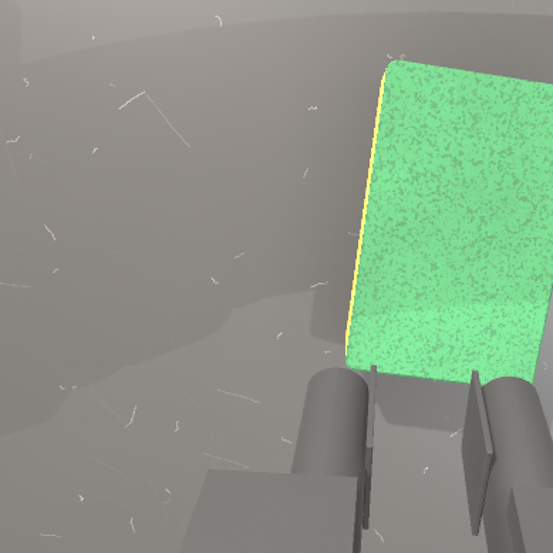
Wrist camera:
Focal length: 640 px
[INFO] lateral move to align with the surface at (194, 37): 8.3 cm to the left
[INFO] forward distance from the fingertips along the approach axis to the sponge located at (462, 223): 10.9 cm
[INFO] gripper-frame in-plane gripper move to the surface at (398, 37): 0.5 cm to the left / 5.0 cm up
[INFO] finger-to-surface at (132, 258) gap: 17.0 cm
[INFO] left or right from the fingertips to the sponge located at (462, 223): right
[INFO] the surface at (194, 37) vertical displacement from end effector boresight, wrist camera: 5.1 cm up
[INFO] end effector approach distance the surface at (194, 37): 15.5 cm
